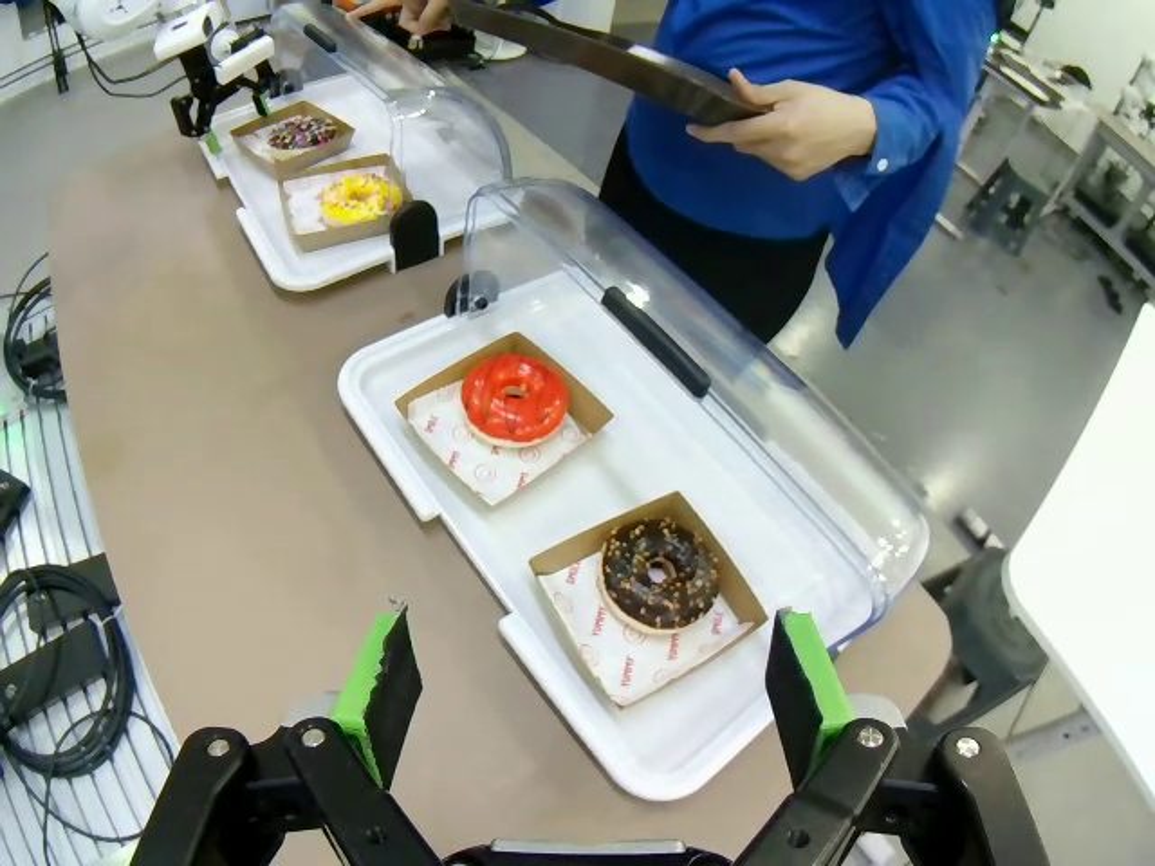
> With the gripper opened to 5.3cm, will the red glazed donut located at (515, 397) fit between the fingers?
No
> What is the Euclidean distance between the chocolate donut located at (672, 603) and the red glazed donut located at (515, 397)? Round it.
A straight line from the chocolate donut located at (672, 603) to the red glazed donut located at (515, 397) would be 22cm long.
> Which object lies further away from the lens, the red glazed donut located at (515, 397) or the chocolate donut located at (672, 603)?
Of the red glazed donut located at (515, 397) and the chocolate donut located at (672, 603), the more remote from the camera is the red glazed donut.
> If I'm looking through this camera, how far away is the yellow donut located at (354, 199)? Round it.
Measured from the camera, the yellow donut located at (354, 199) is 68cm away.
